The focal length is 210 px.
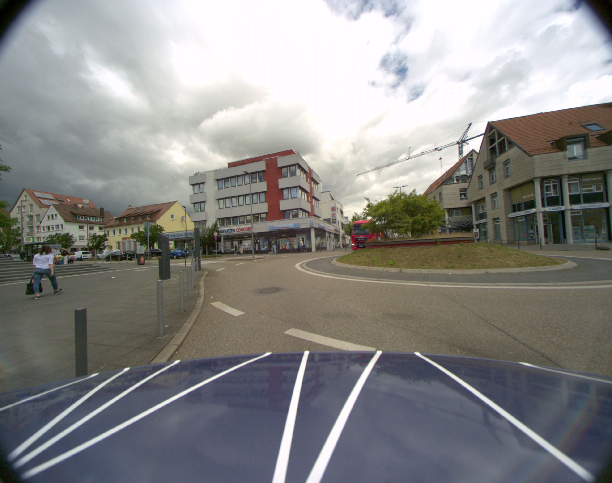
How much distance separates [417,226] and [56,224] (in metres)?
76.4

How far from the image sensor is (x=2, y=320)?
5279mm

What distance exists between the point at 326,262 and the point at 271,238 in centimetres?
2207

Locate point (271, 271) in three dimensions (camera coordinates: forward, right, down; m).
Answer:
(12.70, -2.12, 1.63)

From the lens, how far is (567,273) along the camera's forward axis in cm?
820

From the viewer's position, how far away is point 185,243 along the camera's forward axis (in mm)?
41153

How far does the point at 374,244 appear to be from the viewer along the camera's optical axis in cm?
1429

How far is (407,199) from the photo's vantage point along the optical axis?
46.1 feet

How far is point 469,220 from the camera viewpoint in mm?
35220

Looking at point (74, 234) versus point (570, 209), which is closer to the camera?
point (570, 209)

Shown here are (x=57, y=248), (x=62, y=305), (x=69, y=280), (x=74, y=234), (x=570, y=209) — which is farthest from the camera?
(x=74, y=234)

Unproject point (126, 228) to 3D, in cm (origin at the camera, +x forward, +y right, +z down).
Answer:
(5031, -4220, -350)

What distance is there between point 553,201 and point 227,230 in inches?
1606

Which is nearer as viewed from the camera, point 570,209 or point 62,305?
point 62,305

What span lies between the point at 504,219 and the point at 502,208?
1.43m

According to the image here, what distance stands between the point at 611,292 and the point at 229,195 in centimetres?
4074

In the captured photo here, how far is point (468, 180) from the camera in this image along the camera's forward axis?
134 ft

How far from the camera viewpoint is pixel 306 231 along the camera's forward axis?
3060cm

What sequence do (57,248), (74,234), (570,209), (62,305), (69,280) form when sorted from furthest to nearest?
(74,234)
(57,248)
(570,209)
(69,280)
(62,305)

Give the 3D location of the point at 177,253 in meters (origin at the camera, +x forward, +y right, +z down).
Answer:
(31.78, -19.24, 1.44)

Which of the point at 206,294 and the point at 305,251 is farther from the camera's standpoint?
the point at 305,251

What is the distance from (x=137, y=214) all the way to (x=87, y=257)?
14971mm

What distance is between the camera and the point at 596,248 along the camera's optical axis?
17044 millimetres
